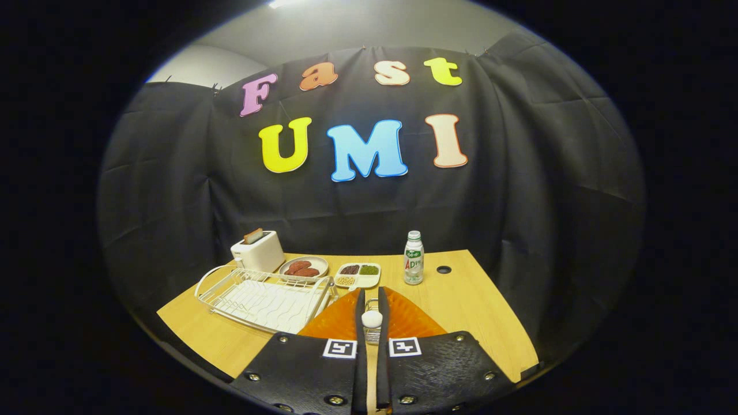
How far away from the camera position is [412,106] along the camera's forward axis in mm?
702

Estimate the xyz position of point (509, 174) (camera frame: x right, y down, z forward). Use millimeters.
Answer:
(626, -217, 696)

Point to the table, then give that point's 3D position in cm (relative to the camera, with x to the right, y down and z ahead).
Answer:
(461, 305), at (24.1, 28.6, 42.7)

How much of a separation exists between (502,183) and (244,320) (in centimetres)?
113.3

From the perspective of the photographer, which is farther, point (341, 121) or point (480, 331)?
point (341, 121)

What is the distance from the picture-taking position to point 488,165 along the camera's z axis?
73.4cm

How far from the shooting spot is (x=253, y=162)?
77.6cm

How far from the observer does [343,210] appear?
2.719 feet

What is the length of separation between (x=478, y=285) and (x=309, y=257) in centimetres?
65.7

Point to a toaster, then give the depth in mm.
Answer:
[258, 251], 573 mm

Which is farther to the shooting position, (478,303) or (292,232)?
(292,232)

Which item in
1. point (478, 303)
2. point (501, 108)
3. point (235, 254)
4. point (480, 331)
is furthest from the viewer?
point (501, 108)

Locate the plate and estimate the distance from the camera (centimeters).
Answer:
(358, 280), 58.4 centimeters

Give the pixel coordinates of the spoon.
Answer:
(371, 319)

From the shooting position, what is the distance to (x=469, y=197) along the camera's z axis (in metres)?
0.786

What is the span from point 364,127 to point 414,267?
2.181 feet

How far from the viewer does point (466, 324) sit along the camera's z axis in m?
0.350

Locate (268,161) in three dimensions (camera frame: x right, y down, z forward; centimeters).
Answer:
(-50.8, -29.9, 77.6)

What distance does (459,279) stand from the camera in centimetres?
55.4

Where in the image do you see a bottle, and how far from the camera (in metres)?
[413,258], 0.529 metres

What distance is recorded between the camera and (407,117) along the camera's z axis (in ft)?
2.352

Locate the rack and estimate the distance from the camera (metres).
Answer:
[262,297], 0.475 metres

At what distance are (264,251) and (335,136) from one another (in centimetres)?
61.8
